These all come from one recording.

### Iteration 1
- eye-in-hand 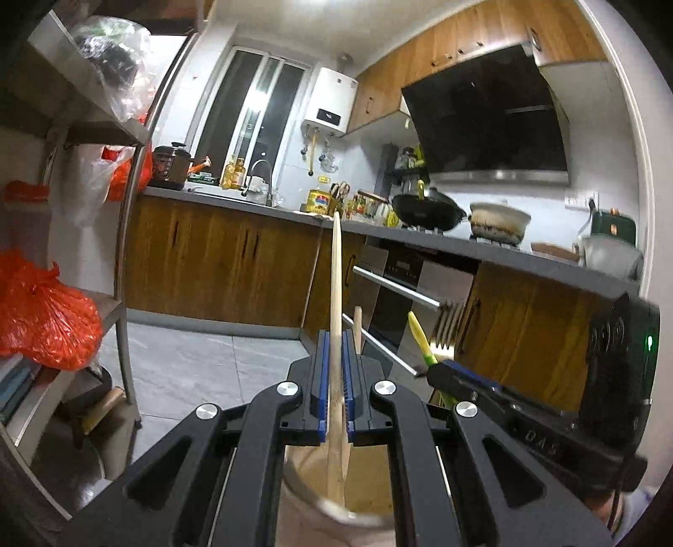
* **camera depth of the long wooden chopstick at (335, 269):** 16.8 cm.
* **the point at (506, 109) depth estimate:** 76.9 cm.
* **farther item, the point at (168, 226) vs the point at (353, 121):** The point at (353, 121).
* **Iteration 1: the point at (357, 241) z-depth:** 115.6 cm.

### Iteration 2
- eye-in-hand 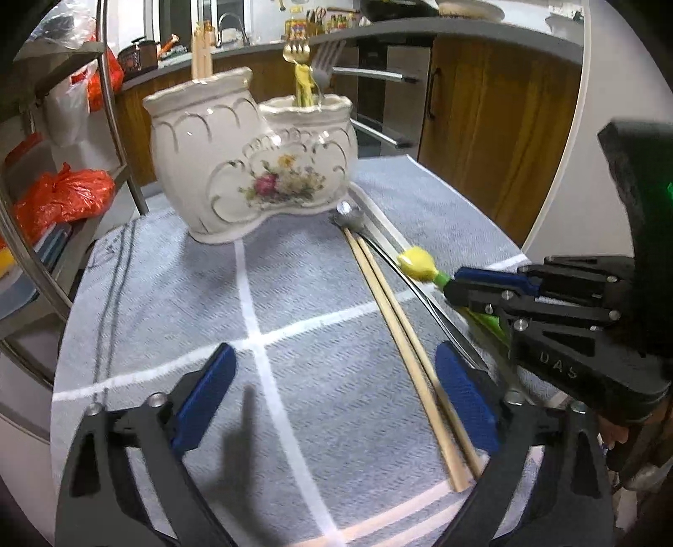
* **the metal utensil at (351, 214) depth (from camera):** 21.2 cm.

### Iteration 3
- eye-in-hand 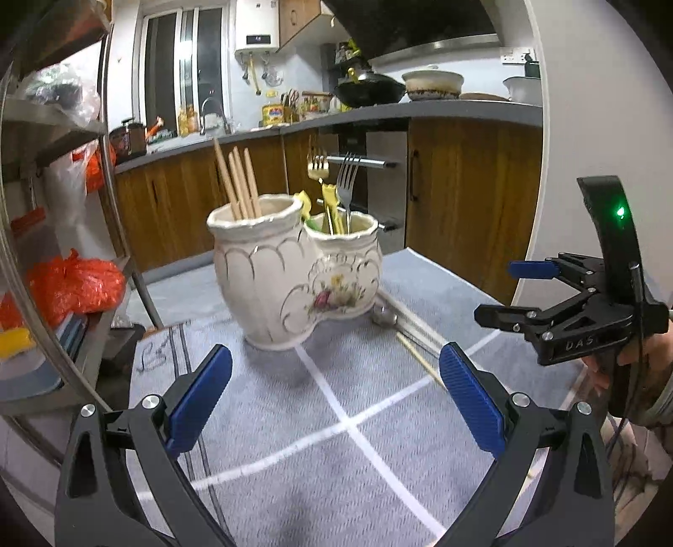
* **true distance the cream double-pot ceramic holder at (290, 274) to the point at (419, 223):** 61.5 cm.
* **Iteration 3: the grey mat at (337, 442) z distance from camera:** 15.9 cm.
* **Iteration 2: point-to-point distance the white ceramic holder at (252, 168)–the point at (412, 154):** 65.6 cm.
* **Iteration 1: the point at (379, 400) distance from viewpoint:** 7.8 cm.
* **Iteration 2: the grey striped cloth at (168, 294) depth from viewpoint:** 16.5 cm.
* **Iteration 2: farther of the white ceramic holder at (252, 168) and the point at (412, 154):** The point at (412, 154).
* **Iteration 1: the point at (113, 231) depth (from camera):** 99.9 cm.
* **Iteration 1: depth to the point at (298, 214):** 143.0 cm.
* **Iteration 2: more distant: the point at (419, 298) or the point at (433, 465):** The point at (419, 298).
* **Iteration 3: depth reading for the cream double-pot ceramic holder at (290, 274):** 20.5 cm.
